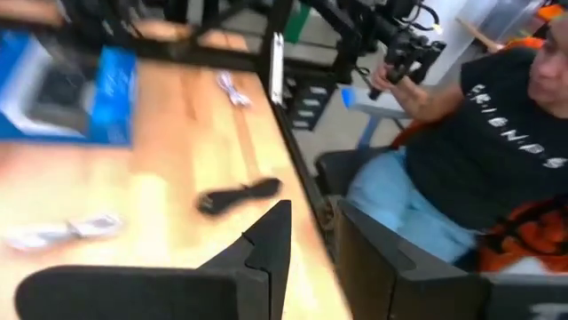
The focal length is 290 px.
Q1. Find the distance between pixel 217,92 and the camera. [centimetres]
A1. From the viewpoint of this photo, pixel 217,92 is 64.9 cm away.

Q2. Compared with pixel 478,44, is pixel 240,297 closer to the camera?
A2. Yep.

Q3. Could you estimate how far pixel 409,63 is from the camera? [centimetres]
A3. The range from the camera to pixel 409,63 is 70.8 cm.

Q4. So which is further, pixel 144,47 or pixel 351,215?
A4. Of pixel 144,47 and pixel 351,215, the more distant from the viewpoint is pixel 144,47.

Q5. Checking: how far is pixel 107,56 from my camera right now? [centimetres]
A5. The z-distance from the camera to pixel 107,56 is 49.1 cm.

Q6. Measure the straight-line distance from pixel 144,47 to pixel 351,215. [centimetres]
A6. Measured in 3D, the distance from pixel 144,47 to pixel 351,215 is 69.2 cm.

